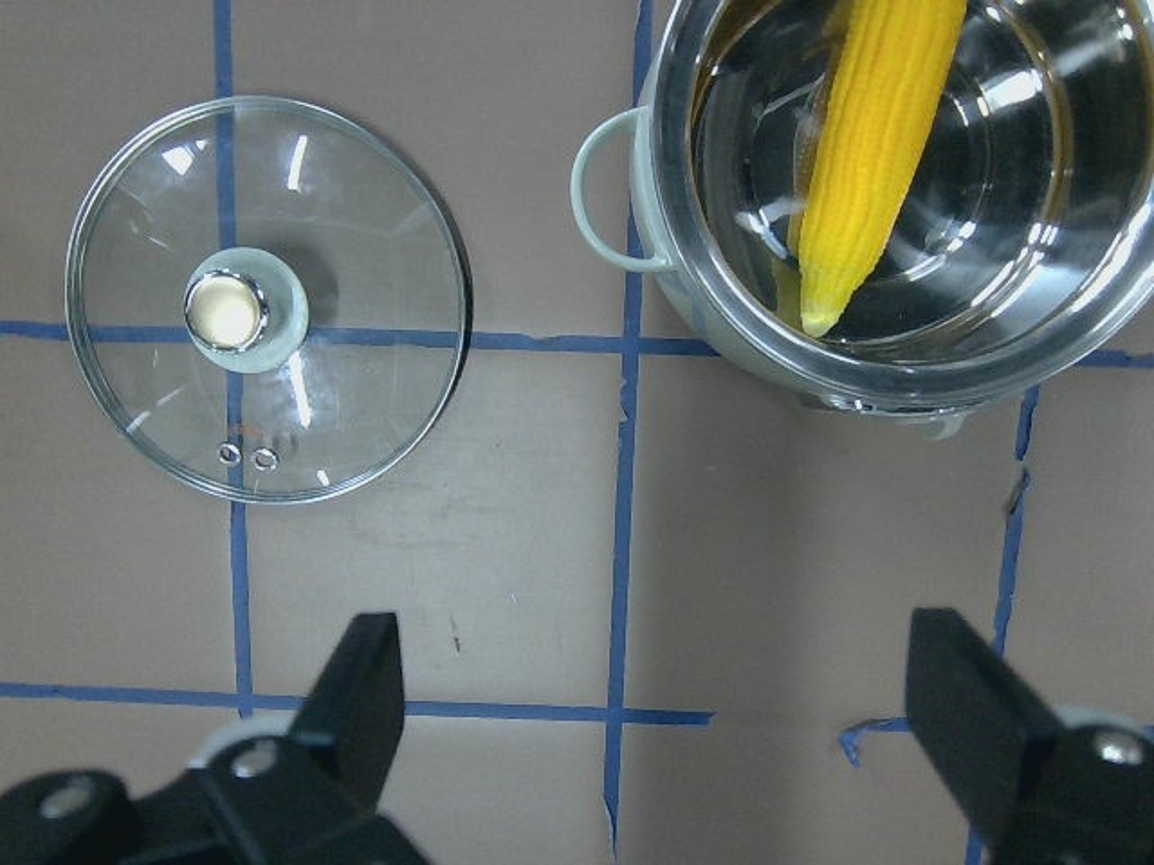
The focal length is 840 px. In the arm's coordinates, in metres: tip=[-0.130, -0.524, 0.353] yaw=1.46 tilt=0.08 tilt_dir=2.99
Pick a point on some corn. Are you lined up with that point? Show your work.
Corn: at (898, 45)
Spot straight below the gripper: (623, 417)
Error right in the picture ≈ 0.129 m
Error up in the picture ≈ 0.182 m
Picture right, in the arm's axes = (cos(yaw), sin(yaw)) = (cos(1.46), sin(1.46)) = (0.111, 0.994)
Picture up, in the arm's axes = (-sin(yaw), cos(yaw)) = (-0.994, 0.111)
Move = error right × picture right + error up × picture up = 0.129 × (0.111, 0.994) + 0.182 × (-0.994, 0.111) = (-0.167, 0.148) m
Target = tip + move = (-0.130, -0.524) + (-0.167, 0.148) = (-0.297, -0.376) m
Distance to move = √((-0.167)² + 0.148²) = 0.223 m
Lined up (within 0.02 m)? 0.223 ≥ 0.02, so no
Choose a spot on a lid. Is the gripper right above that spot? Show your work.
Lid: at (271, 271)
Spot straight below the gripper: (623, 417)
Error right in the picture ≈ -0.190 m
Error up in the picture ≈ 0.088 m
Picture right, in the arm's axes = (cos(yaw), sin(yaw)) = (cos(1.46), sin(1.46)) = (0.111, 0.994)
Picture up, in the arm's axes = (-sin(yaw), cos(yaw)) = (-0.994, 0.111)
Move = error right × picture right + error up × picture up = -0.190 × (0.111, 0.994) + 0.088 × (-0.994, 0.111) = (-0.109, -0.179) m
Target = tip + move = (-0.130, -0.524) + (-0.109, -0.179) = (-0.239, -0.703) m
Distance to move = √((-0.109)² + (-0.179)²) = 0.210 m
Lined up (within 0.02 m)? 0.210 ≥ 0.02, so no
